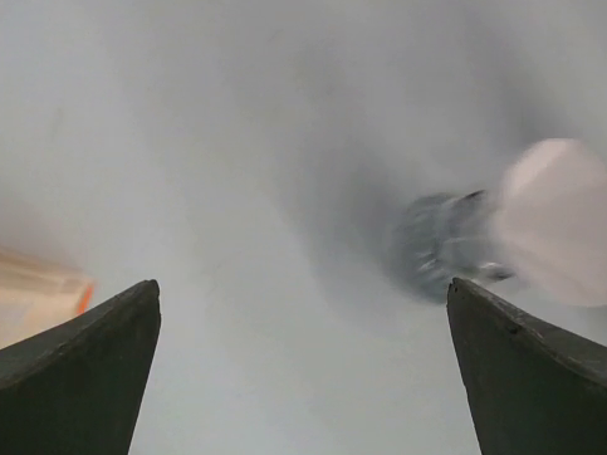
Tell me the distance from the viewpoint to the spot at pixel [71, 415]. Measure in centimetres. 9.3 centimetres
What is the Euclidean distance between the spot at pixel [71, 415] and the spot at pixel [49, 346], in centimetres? 1.4 centimetres
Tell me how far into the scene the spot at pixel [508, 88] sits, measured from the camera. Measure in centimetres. 56.6 centimetres
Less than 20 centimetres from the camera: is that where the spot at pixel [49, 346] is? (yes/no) yes
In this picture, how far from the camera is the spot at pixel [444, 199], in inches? 20.3 inches
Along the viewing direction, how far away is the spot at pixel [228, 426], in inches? 16.9 inches
